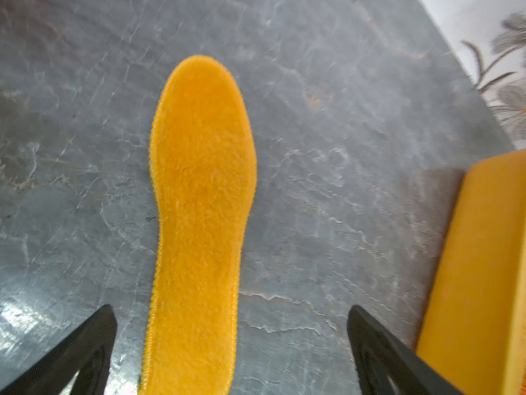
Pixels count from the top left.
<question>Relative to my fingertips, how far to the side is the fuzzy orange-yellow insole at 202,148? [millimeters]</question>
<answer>Around 22 mm left.</answer>
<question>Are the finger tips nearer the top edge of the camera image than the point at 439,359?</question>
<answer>Yes.</answer>
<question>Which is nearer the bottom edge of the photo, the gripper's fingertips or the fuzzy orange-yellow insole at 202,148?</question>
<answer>The gripper's fingertips are closer to the bottom edge than the fuzzy orange-yellow insole at 202,148.</answer>
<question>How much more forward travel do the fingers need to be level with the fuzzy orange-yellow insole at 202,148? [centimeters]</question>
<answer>Looks like 9.4 cm.</answer>
